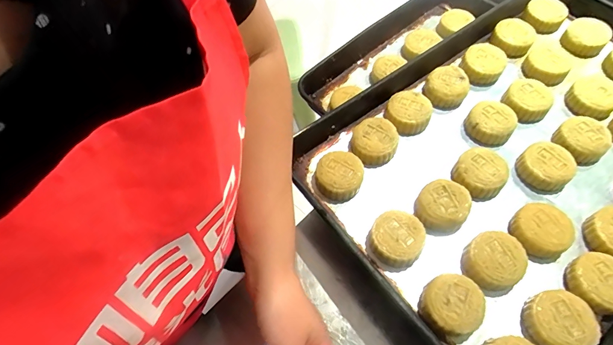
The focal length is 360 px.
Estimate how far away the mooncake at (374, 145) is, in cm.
49.2
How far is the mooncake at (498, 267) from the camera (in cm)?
40.5
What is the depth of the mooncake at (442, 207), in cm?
44.1
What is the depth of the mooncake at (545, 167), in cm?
46.8
